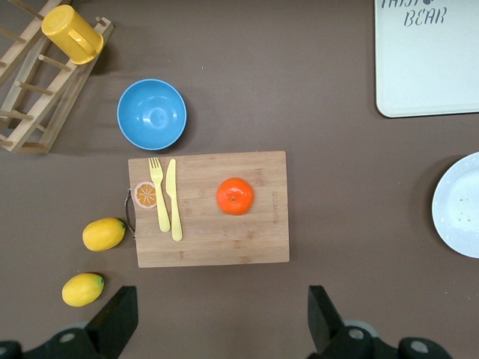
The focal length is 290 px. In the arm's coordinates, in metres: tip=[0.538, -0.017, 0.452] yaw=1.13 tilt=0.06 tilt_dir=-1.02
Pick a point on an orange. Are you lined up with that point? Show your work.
Orange: at (235, 194)
Spot straight below the gripper: (243, 186)
Offset right in the picture ≈ -0.016 m
Offset up in the picture ≈ -0.014 m
Picture right, in the arm's axes = (cos(yaw), sin(yaw)) = (cos(1.13), sin(1.13)) = (0.427, 0.904)
Picture up, in the arm's axes = (-sin(yaw), cos(yaw)) = (-0.904, 0.427)
Move = offset right · picture right + offset up · picture up = -0.016 · (0.427, 0.904) + (-0.014) · (-0.904, 0.427) = (0.006, -0.020) m
Goal = tip + move = (0.538, -0.017) + (0.006, -0.020) = (0.544, -0.037) m
Distance to move = √(0.006² + (-0.020)²) = 0.021 m
Lined up (within 0.02 m)? 0.021 ≥ 0.02, so no
